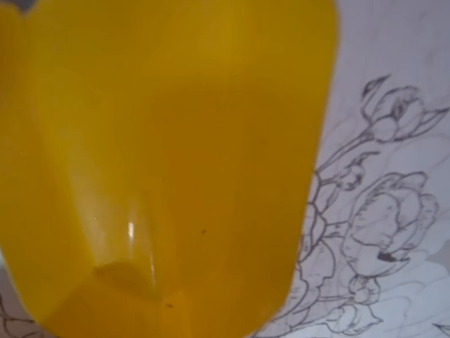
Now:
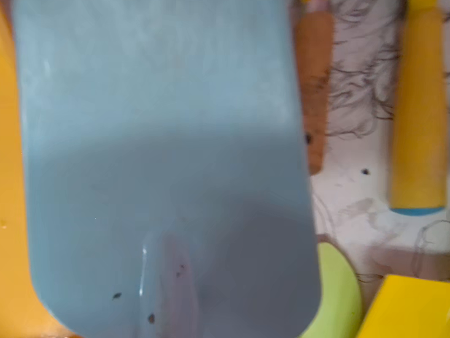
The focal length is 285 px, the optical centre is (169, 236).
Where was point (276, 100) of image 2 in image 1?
moved
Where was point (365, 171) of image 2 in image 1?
out of view
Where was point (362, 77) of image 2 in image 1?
out of view
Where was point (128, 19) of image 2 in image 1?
out of view
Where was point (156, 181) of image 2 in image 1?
out of view
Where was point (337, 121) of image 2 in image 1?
out of view
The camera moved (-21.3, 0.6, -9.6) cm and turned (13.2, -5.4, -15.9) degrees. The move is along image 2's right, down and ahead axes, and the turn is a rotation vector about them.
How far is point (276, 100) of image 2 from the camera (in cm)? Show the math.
Same point in image 1: it moved, so can't triangulate
Estimated depth: about 7.7 cm
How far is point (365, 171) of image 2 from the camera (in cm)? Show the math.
Same point in image 1: out of view, so can't triangulate
Estimated depth: about 18.0 cm
